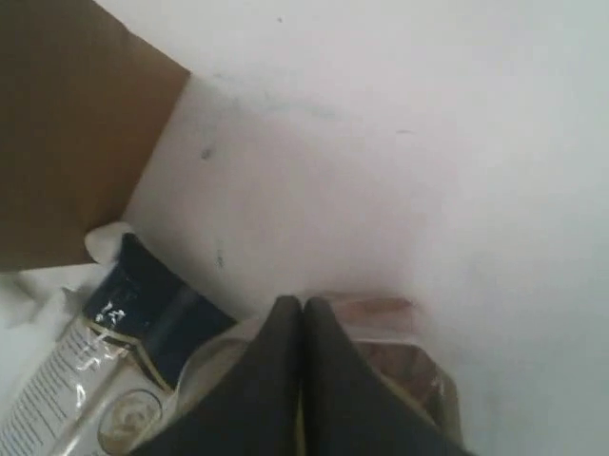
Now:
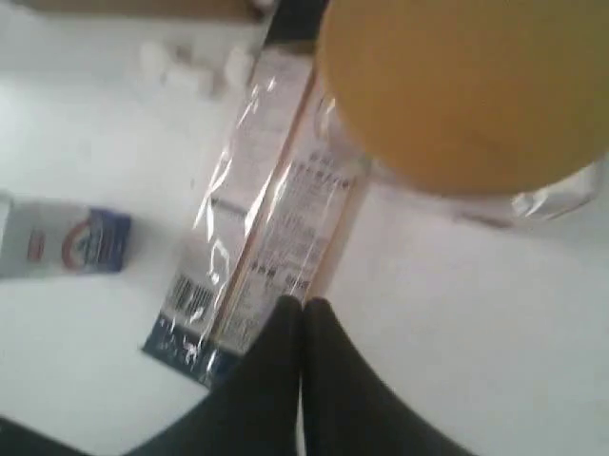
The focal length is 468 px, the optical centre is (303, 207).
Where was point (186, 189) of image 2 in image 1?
out of view
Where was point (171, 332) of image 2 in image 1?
out of view
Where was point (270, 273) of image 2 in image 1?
out of view
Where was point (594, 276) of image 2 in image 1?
out of view
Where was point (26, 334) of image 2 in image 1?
out of view
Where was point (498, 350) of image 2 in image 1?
out of view
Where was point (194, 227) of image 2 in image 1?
out of view
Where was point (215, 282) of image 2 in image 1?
out of view
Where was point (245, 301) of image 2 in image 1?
out of view
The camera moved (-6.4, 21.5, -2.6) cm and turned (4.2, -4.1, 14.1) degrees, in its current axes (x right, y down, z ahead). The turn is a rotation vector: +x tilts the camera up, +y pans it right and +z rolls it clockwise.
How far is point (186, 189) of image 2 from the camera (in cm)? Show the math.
Same point in image 1: out of view, so can't triangulate
Depth ≈ 34.3 cm
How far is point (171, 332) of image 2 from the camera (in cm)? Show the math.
Same point in image 1: out of view, so can't triangulate
Depth ≈ 30.8 cm
